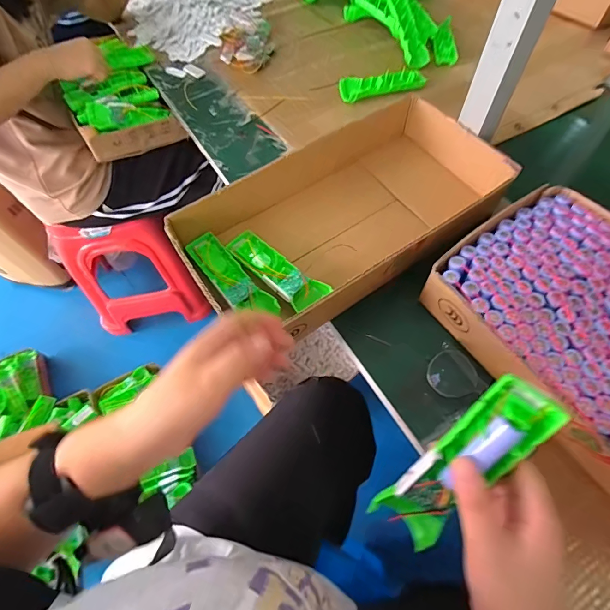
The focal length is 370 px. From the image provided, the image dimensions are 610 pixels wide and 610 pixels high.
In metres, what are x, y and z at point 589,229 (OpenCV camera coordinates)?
(0.334, -0.089, 0.435)

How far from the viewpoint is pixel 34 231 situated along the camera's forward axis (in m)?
1.184

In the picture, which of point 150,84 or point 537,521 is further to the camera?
point 150,84

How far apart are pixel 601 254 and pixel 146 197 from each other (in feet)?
2.843

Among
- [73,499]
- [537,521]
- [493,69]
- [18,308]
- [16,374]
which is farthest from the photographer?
[18,308]

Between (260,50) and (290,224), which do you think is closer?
(290,224)

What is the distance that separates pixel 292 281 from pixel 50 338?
65.74 inches

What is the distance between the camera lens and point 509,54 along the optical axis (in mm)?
423

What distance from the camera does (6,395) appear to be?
3.541ft

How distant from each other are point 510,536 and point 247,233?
426mm

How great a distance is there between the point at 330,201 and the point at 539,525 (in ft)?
1.476

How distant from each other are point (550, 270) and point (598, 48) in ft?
2.299

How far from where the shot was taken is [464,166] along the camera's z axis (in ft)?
1.729

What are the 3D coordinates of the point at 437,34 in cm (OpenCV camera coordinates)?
(26.7, -54.6, 74.7)

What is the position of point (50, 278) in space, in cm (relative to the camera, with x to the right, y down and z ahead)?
(-94.9, -10.1, 137.7)

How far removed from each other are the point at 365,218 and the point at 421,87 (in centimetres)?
34.3

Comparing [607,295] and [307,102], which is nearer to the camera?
[607,295]

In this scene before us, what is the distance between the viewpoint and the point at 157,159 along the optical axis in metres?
0.856

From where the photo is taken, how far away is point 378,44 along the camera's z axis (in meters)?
0.804

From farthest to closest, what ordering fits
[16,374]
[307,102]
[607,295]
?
[16,374] > [307,102] > [607,295]

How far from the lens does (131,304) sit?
1215 mm

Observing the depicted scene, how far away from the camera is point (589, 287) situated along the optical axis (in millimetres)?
397

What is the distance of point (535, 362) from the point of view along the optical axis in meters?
0.358
